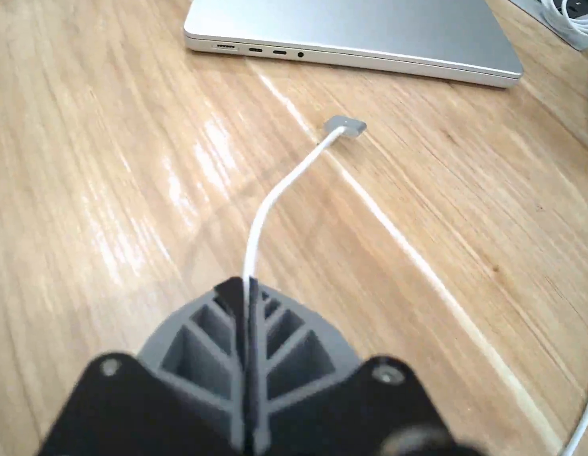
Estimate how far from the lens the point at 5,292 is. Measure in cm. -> 14.4 cm
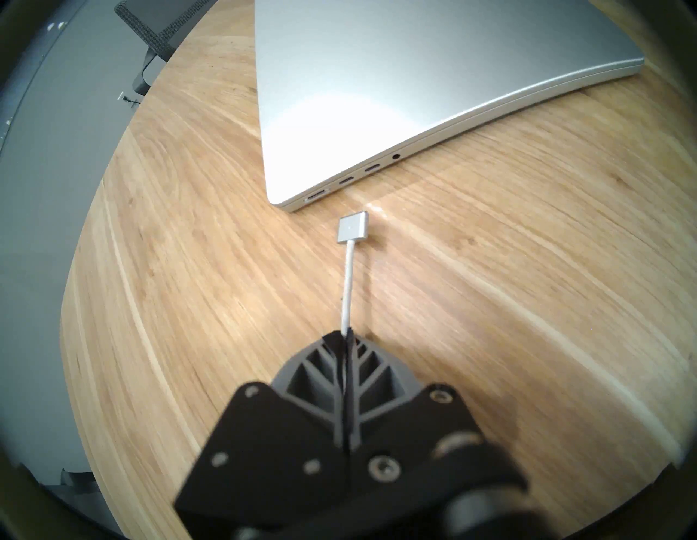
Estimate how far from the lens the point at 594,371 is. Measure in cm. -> 8.2 cm
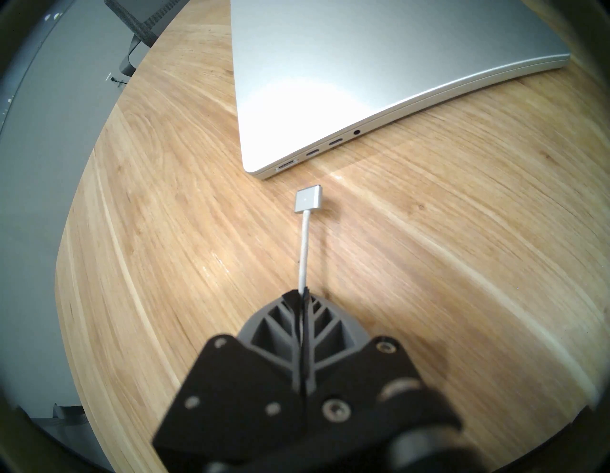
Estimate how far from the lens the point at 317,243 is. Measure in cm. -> 13.5 cm
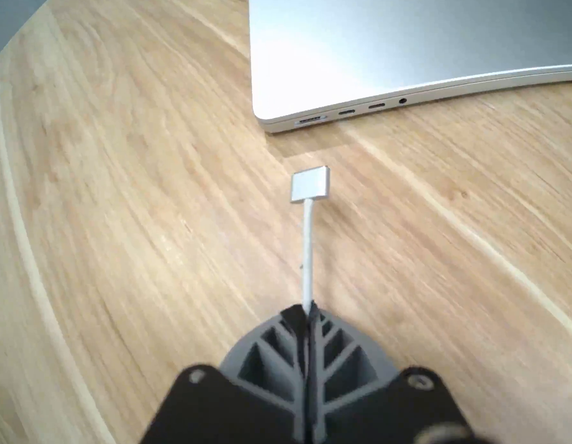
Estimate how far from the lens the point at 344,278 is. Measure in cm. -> 13.6 cm
